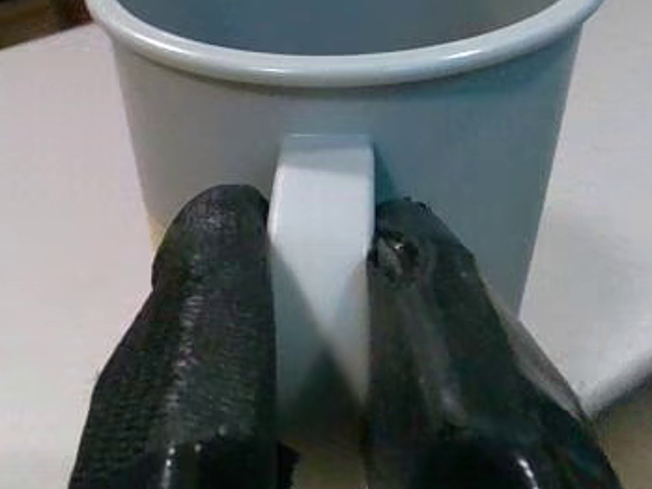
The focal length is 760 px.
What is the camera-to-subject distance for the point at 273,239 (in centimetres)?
8.2

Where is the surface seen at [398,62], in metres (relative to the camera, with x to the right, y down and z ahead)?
(0.008, -0.021, 0.089)

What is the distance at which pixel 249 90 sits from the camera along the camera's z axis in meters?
0.093

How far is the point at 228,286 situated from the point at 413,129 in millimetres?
37

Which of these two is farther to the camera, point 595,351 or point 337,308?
point 595,351

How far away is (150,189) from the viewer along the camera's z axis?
0.123m

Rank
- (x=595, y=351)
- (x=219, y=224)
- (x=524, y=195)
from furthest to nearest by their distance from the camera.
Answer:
1. (x=595, y=351)
2. (x=524, y=195)
3. (x=219, y=224)

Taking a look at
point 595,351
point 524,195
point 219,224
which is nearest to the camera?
point 219,224

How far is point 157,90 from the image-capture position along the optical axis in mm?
102

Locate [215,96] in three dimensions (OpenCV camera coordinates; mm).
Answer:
(-14, -19, 95)

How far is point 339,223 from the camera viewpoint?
0.084m

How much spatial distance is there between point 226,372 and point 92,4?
0.217ft

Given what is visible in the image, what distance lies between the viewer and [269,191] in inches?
4.01

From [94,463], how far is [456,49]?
6.2cm

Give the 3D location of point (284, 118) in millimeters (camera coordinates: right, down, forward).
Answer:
(-5, -16, 94)

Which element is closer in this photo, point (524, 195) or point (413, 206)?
point (413, 206)

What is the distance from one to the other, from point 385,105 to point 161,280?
3.6 cm

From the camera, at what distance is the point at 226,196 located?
8.6cm

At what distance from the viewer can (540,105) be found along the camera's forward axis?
10.9 cm

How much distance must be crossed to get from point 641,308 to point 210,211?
0.960ft

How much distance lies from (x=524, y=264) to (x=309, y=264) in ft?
0.221

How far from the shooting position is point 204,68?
0.299ft

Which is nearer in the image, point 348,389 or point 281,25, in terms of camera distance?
point 348,389
